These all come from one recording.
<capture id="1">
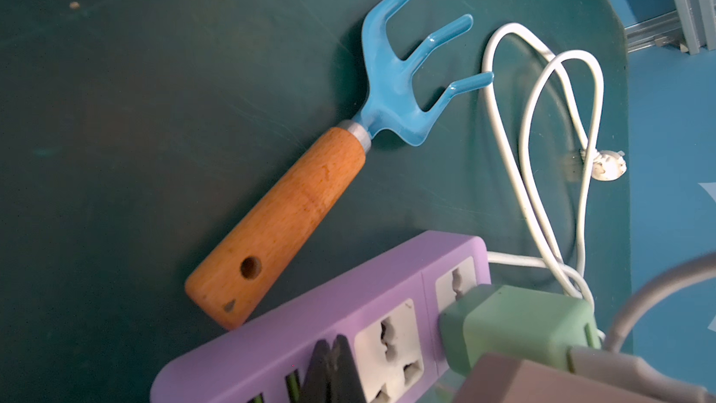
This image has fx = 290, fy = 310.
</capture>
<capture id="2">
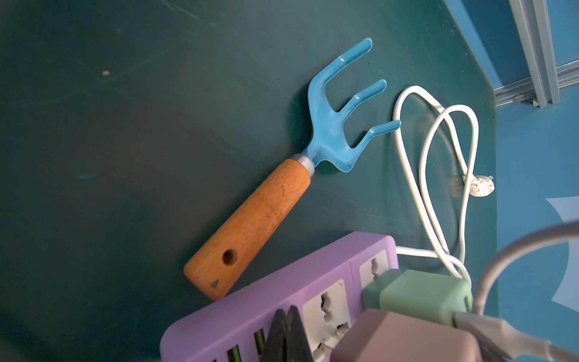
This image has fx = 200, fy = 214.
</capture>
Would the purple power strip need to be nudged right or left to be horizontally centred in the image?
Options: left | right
right
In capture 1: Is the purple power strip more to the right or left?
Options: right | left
left
